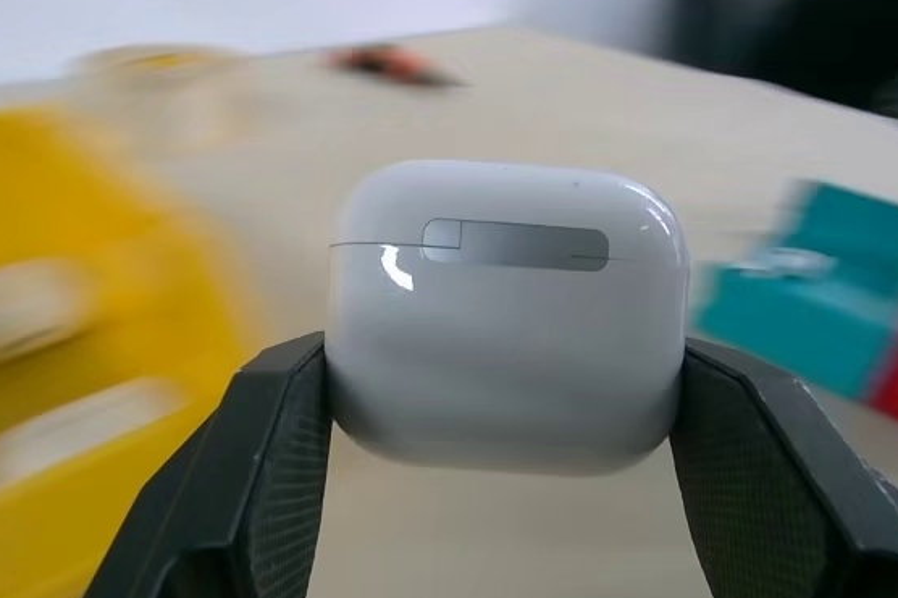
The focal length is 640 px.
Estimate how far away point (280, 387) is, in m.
0.077
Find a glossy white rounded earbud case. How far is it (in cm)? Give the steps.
Location: (507, 327)
Endpoints: (330, 306), (683, 326)
Span in pixels = sqrt((683 - 330)^2 + (326 - 306)^2) = 354 px
Actual span: about 4.9 cm
Depth = focal length * actual span / span in pixels = 640 * 4.9 / 354 = 8.9 cm
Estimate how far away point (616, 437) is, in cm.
8.7
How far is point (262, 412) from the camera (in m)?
0.072
